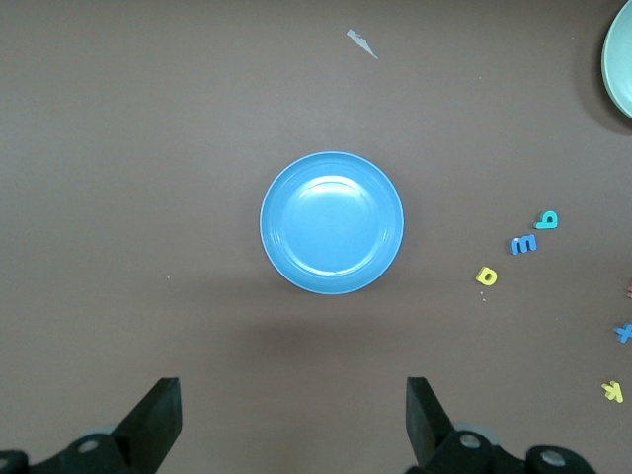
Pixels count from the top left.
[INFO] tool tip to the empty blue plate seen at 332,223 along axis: 0.387m
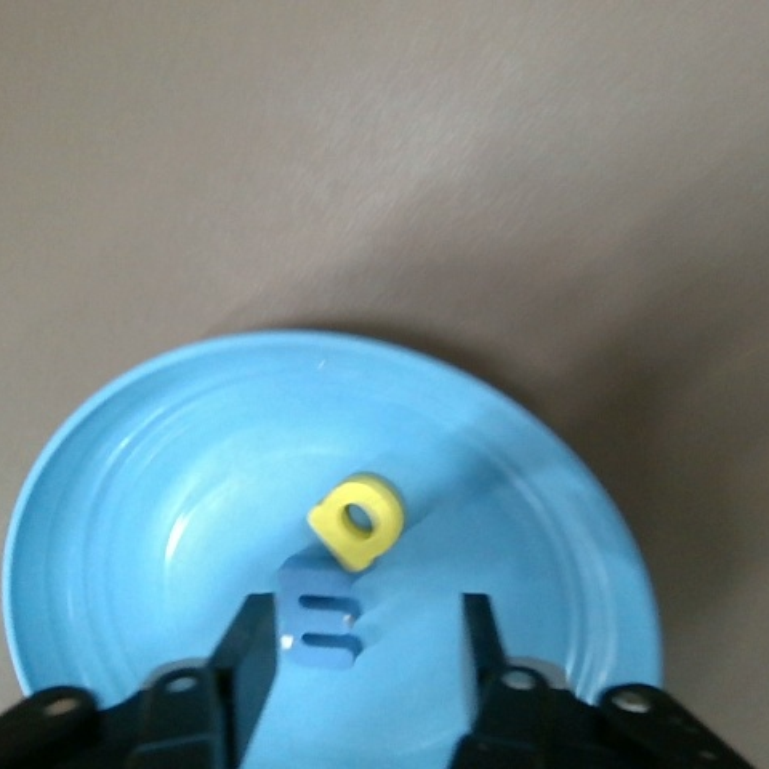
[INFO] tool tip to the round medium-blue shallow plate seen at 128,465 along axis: 0.030m
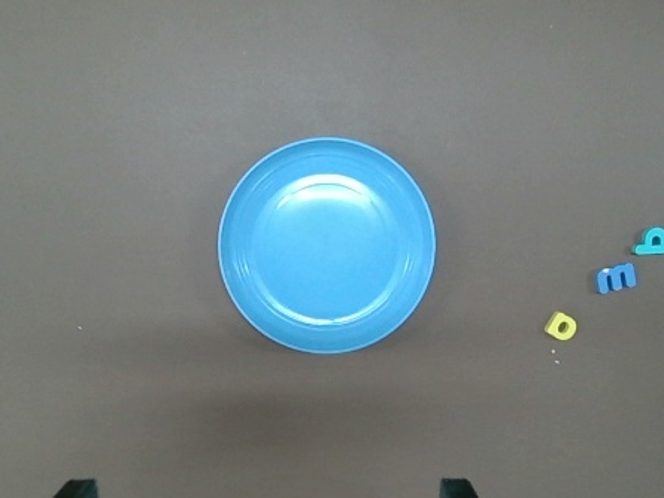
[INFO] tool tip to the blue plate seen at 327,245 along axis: 0.386m
